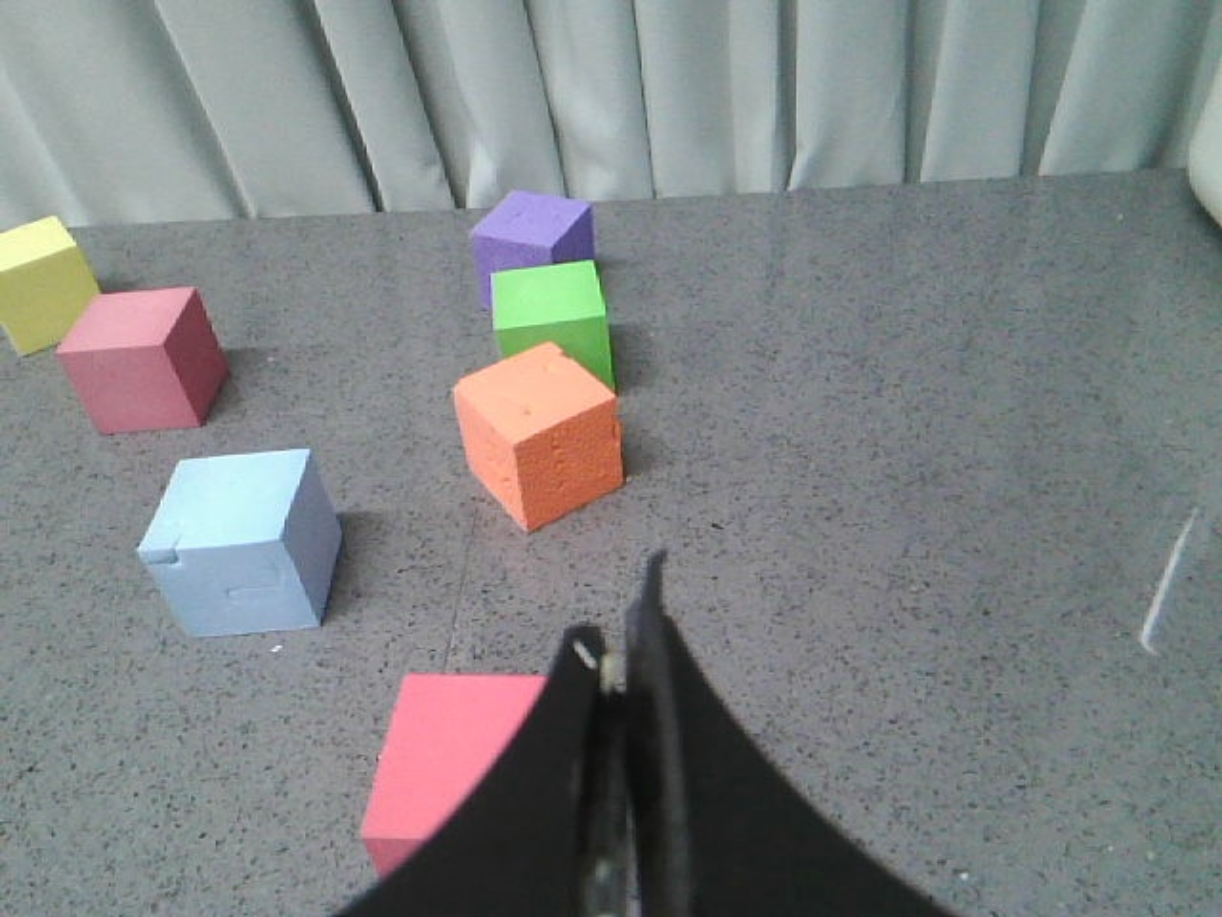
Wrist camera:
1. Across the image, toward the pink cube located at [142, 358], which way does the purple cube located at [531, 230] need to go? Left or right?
Left.
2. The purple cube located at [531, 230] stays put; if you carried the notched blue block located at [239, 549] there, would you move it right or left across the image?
Right.
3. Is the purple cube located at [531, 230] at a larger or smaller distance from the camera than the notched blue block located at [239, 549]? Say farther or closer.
Farther.
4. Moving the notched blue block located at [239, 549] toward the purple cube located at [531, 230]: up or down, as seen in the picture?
Up.
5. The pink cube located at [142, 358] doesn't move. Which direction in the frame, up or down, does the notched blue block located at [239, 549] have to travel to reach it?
Up.
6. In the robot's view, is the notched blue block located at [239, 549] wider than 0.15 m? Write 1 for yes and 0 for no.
0
